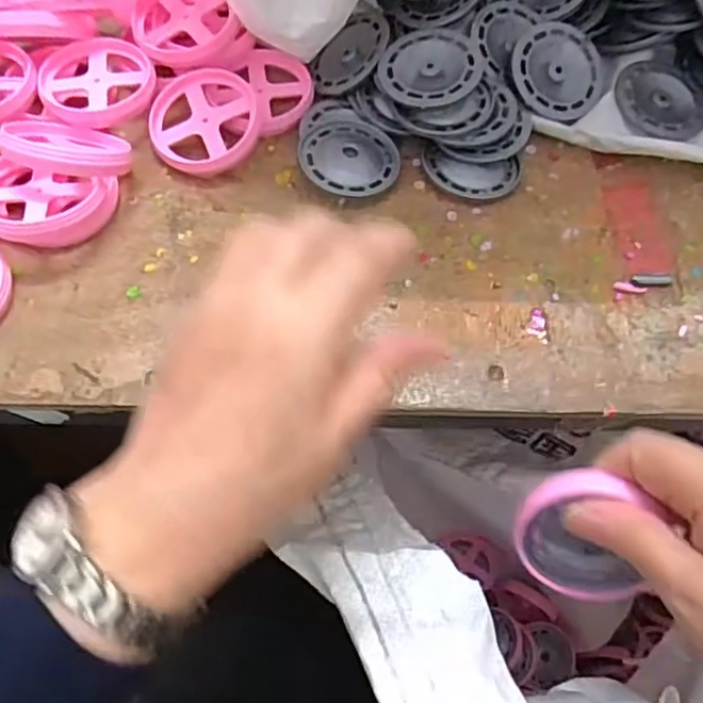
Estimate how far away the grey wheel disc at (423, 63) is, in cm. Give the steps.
Endpoints: (376, 69), (483, 68)
Physical span: about 6.1 cm
Span in pixels = sqrt((483 - 376)^2 + (69 - 68)^2) = 107 px
Focal length: about 660 px
Depth = focal length * physical span / span in pixels = 660 * 6.1 / 107 = 37.6 cm
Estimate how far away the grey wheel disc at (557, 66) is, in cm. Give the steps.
Endpoints: (555, 21), (556, 122)
Physical span: about 6.0 cm
Span in pixels = sqrt((556 - 555)^2 + (122 - 21)^2) = 101 px
Depth = focal length * physical span / span in pixels = 660 * 6.0 / 101 = 39.2 cm
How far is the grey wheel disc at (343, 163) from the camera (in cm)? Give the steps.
Endpoints: (297, 158), (400, 158)
Physical span: about 5.9 cm
Span in pixels = 400 - 297 = 103 px
Depth = focal length * physical span / span in pixels = 660 * 5.9 / 103 = 37.8 cm
